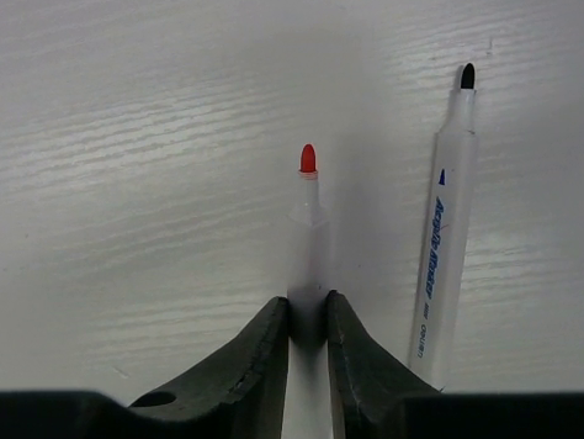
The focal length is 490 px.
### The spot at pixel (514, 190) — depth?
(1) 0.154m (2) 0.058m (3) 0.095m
(1) 0.154m

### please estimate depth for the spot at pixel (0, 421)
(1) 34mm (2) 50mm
(1) 34mm

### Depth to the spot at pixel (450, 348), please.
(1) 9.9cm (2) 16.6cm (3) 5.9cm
(2) 16.6cm

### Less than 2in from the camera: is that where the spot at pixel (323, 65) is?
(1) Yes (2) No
(2) No

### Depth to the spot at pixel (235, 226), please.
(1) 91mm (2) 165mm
(2) 165mm

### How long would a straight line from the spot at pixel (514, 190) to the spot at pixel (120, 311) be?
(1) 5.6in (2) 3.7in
(1) 5.6in

